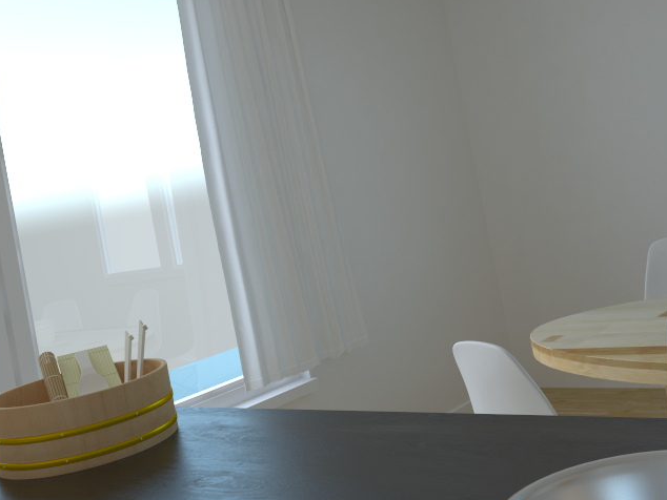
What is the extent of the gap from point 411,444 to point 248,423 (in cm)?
47

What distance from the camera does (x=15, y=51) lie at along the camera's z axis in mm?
3463

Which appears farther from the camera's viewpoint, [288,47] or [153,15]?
[288,47]

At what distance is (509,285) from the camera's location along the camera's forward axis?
5551 mm

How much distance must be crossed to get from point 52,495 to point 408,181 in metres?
3.56

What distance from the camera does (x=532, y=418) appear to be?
159cm

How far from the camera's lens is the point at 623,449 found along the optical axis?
4.45 ft

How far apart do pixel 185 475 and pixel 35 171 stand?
213 cm

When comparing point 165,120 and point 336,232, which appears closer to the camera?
point 165,120

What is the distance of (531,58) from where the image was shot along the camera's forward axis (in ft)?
17.0

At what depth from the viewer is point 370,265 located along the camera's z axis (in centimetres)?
474

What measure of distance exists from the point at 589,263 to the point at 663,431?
3908mm

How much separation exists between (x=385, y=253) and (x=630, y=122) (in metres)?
1.48

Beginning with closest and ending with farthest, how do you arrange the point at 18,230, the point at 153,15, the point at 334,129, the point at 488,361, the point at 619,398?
1. the point at 488,361
2. the point at 18,230
3. the point at 153,15
4. the point at 334,129
5. the point at 619,398

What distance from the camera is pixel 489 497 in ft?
4.18

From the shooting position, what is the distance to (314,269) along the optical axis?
14.1 feet

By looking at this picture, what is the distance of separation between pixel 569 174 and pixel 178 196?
231 cm

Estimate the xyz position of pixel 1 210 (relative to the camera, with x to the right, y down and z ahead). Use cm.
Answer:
(-119, -14, 335)

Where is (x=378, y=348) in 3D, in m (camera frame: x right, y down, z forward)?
(0.22, 0.49, 4.72)

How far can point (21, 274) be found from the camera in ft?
11.2

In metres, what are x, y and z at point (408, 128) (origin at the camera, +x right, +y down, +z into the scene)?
(0.42, -0.67, 5.10)

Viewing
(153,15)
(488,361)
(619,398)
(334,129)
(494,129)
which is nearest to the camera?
(488,361)

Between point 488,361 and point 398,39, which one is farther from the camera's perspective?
point 398,39
